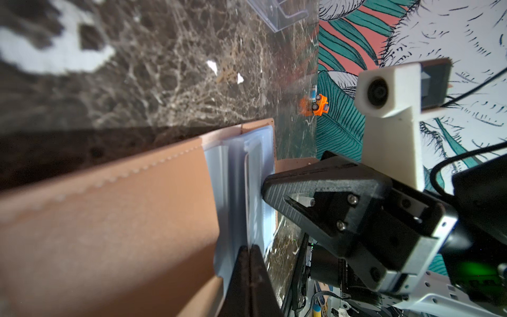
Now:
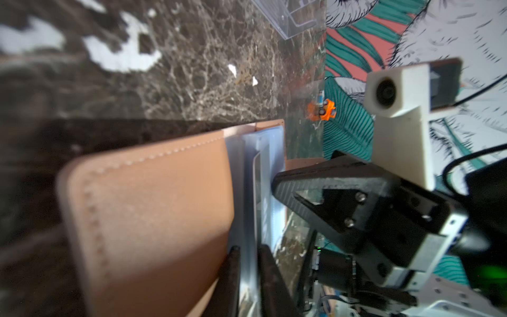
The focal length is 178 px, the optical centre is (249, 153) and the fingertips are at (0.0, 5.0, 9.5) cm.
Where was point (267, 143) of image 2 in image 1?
[255, 145]
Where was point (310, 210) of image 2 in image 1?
[301, 214]
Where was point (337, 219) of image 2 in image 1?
[329, 222]
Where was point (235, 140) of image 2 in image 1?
[217, 146]
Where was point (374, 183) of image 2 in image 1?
[366, 185]
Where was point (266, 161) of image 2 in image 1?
[255, 163]
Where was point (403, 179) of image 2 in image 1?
[394, 180]
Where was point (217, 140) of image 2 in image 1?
[194, 149]
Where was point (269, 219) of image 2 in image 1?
[260, 219]
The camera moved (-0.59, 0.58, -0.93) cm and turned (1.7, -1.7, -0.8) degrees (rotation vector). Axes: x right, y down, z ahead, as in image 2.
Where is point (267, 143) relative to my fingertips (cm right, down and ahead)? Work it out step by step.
Same point in image 1: (255, 145)
Lens distortion: small
Corrected for the turn = (255, 145) rotated by (-1.7, 1.7, 0.8) degrees = (260, 150)
Disparity in x = 260 - 267 = -7 px, too small to triangulate
Estimated depth ≈ 12.1 cm
Right of the camera = (x - centre x) * depth / focal length = (267 - 249) * 12.1 / 178 = 1.2 cm
Down from the camera = (y - centre y) * depth / focal length = (143 - 153) * 12.1 / 178 = -0.7 cm
Offset = (right, down, depth) - fingertips = (1.2, -0.7, 12.1) - (0.0, 5.0, 9.5) = (1.2, -5.7, 2.6) cm
Between the fingers? no
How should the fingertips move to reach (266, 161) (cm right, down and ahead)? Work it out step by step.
Same point in image 1: (255, 163)
Lens distortion: small
Corrected for the turn = (255, 163) rotated by (-1.7, 1.7, 0.8) degrees = (260, 168)
Disparity in y = 168 - 161 = 7 px, too small to triangulate
Estimated depth ≈ 12.1 cm
Right of the camera = (x - centre x) * depth / focal length = (266 - 249) * 12.1 / 178 = 1.2 cm
Down from the camera = (y - centre y) * depth / focal length = (161 - 153) * 12.1 / 178 = 0.5 cm
Offset = (right, down, depth) - fingertips = (1.2, 0.5, 12.1) - (0.0, 5.0, 9.5) = (1.2, -4.5, 2.6) cm
Between the fingers? no
